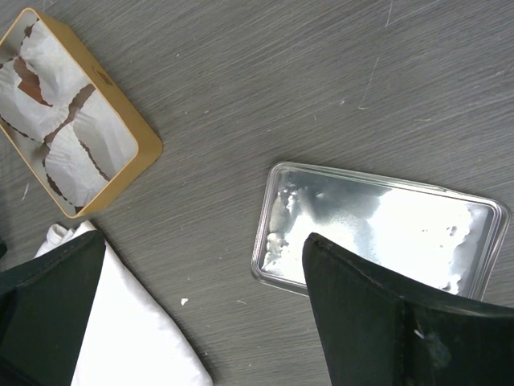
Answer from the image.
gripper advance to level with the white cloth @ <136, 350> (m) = 0.035
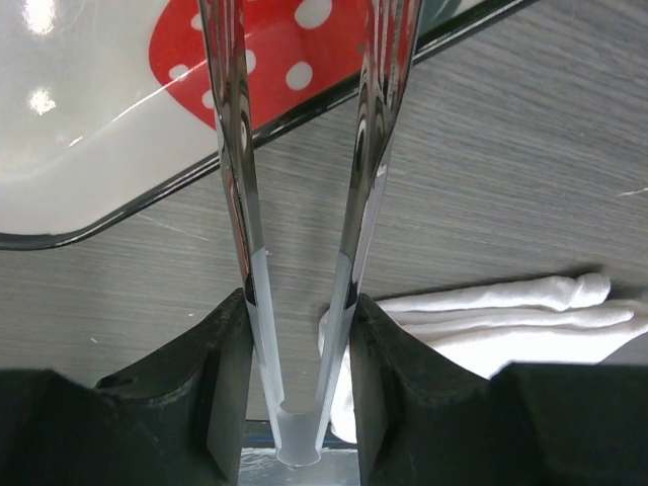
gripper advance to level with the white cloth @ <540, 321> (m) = 0.039
